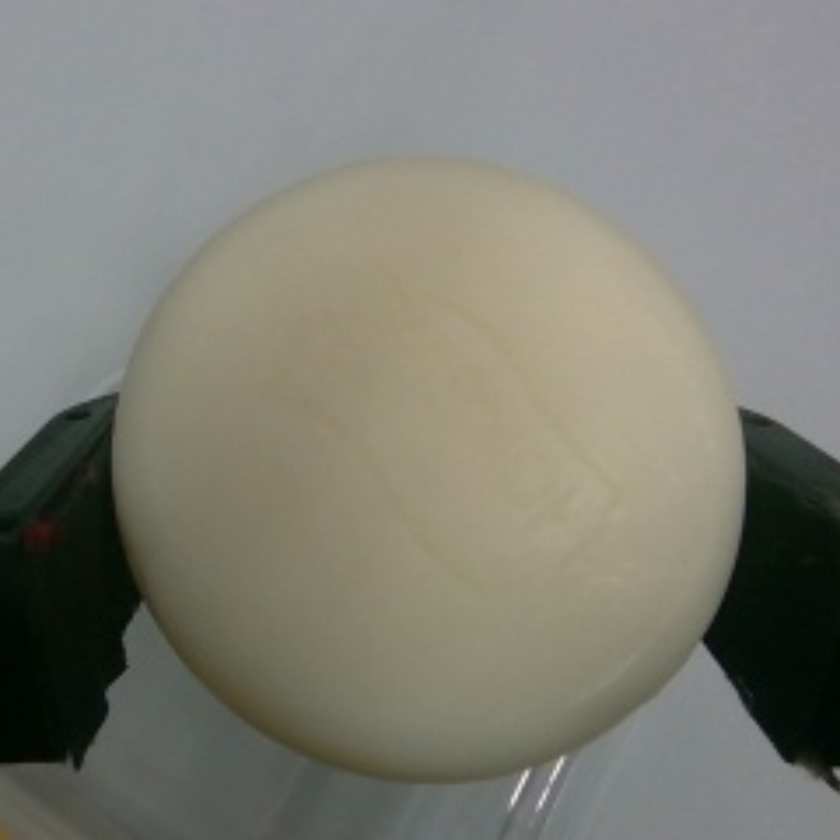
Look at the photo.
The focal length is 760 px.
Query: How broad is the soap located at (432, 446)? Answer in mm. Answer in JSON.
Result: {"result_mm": 59}
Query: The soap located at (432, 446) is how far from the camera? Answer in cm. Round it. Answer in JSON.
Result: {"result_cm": 7}
